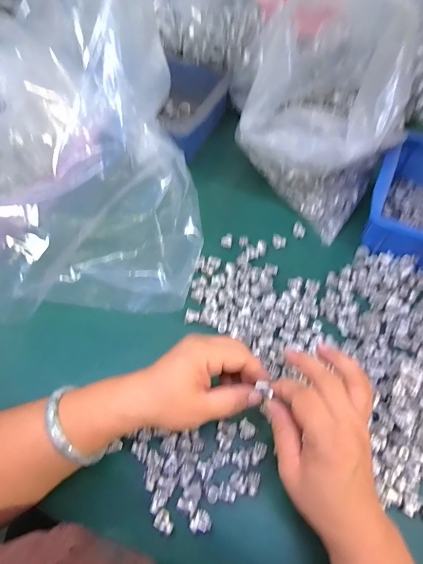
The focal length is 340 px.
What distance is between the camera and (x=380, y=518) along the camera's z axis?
9.33 inches

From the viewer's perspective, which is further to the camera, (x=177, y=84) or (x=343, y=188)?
(x=177, y=84)

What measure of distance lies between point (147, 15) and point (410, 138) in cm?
47.0

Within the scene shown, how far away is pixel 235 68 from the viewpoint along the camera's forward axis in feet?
1.767

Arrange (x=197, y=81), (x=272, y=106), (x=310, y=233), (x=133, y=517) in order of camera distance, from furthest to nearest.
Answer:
(x=197, y=81) → (x=310, y=233) → (x=272, y=106) → (x=133, y=517)

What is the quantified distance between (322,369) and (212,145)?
1.335 feet

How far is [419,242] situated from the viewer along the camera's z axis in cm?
38.1

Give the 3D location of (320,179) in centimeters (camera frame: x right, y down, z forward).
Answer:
(14.3, -13.4, 44.0)

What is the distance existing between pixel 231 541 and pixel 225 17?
690 mm

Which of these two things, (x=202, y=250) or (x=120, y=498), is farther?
(x=202, y=250)

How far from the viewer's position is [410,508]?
0.958ft

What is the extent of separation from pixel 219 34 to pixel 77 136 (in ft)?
1.132

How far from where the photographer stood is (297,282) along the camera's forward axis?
40.8 cm

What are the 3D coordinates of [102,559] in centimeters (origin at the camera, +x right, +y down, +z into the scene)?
(-6.9, 17.6, 21.2)

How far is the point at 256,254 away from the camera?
436 millimetres

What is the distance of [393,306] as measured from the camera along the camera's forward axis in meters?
0.392

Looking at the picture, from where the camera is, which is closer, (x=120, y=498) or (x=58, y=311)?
(x=120, y=498)

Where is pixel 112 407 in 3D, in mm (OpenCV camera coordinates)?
(-78, 100, 265)

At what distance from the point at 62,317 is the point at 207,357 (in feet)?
0.703

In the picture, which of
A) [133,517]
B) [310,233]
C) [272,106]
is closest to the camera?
[133,517]

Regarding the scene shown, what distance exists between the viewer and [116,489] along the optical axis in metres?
0.303

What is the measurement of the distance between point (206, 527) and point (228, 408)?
0.362 feet

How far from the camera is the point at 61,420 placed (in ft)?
0.877
